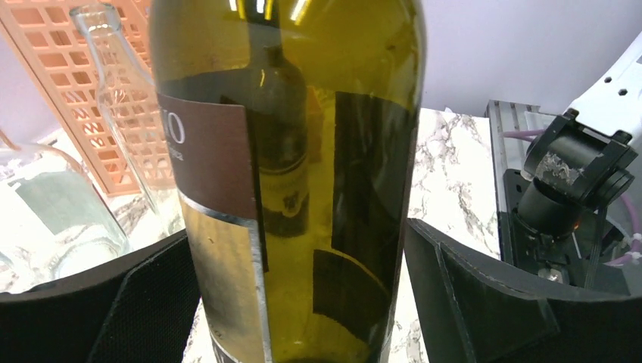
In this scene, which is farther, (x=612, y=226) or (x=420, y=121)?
(x=420, y=121)

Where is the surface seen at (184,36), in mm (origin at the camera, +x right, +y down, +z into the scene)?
(-29, -31, 68)

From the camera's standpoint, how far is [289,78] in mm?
67

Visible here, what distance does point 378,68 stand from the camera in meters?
0.074

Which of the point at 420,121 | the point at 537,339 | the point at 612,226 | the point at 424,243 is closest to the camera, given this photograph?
the point at 537,339

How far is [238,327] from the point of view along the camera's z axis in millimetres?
97

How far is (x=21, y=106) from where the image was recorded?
526mm

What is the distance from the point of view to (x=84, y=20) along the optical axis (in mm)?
233

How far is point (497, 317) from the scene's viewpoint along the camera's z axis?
0.241 ft

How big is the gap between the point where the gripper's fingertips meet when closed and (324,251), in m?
0.063

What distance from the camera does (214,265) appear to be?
0.090 meters

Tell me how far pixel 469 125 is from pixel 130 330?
0.616 meters

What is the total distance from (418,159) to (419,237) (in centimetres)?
41.1

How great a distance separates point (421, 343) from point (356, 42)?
32.0 cm

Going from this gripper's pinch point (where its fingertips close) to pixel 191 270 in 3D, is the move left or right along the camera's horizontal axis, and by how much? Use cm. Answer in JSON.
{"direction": "left", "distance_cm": 4.2}

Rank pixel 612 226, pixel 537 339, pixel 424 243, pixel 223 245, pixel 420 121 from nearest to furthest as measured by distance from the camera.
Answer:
pixel 537 339
pixel 223 245
pixel 424 243
pixel 612 226
pixel 420 121

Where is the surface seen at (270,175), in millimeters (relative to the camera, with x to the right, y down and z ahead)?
(-12, -2, 74)

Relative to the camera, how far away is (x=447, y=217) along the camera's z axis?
432 mm

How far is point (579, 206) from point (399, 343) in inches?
9.74

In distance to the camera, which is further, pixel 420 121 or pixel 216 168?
pixel 420 121

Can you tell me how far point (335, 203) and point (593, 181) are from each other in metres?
0.339

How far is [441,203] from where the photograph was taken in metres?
0.451

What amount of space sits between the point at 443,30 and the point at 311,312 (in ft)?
2.043

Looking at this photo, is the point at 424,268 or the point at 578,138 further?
the point at 578,138

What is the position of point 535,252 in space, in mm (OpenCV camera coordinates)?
(249, 78, 382)

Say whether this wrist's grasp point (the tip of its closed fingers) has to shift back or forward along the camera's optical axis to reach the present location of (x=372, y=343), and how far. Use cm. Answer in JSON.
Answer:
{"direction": "back", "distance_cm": 3.8}

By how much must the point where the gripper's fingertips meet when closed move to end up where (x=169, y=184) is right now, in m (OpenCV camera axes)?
(-0.151, -0.020, 0.187)
